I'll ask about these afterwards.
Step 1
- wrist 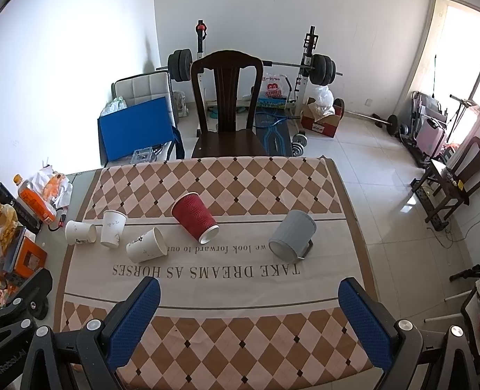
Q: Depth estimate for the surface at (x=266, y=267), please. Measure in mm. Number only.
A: 500
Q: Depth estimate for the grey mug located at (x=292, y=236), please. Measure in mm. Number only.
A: 468
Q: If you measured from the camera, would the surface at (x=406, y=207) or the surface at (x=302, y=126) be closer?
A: surface at (x=406, y=207)
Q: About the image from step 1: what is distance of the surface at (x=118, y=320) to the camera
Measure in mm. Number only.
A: 66
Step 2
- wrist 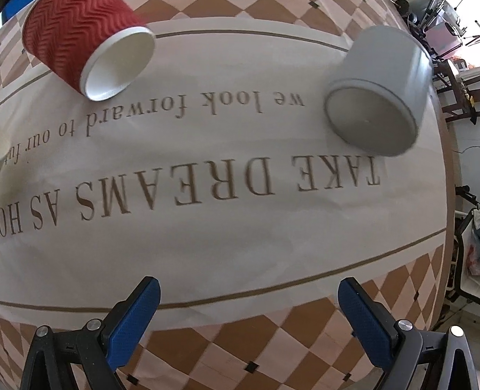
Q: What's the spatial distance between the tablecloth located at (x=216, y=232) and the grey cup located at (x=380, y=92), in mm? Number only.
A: 146
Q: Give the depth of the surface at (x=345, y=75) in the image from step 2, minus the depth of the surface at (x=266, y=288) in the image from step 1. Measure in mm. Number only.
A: -346
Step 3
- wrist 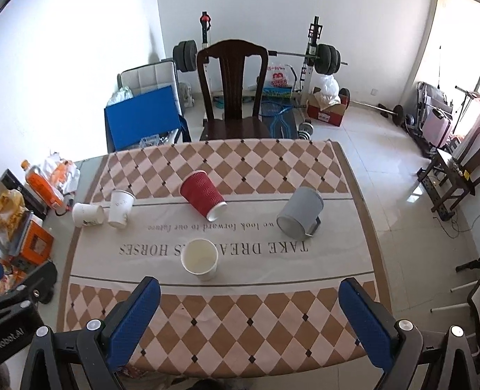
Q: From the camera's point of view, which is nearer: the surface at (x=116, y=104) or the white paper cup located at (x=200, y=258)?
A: white paper cup located at (x=200, y=258)
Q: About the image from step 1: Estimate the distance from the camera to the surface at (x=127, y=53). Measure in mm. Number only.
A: 1230
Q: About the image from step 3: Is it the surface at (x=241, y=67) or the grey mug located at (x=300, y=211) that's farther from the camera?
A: surface at (x=241, y=67)
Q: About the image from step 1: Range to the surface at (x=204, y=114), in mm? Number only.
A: 1311
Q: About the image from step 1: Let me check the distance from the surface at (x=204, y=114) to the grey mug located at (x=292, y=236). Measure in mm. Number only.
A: 1100
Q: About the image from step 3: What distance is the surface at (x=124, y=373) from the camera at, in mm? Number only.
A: 495
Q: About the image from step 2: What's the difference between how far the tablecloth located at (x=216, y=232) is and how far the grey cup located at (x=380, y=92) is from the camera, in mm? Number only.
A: 51
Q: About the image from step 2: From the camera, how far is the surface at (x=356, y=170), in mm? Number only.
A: 175
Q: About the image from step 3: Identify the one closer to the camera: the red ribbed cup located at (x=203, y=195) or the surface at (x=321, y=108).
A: red ribbed cup located at (x=203, y=195)
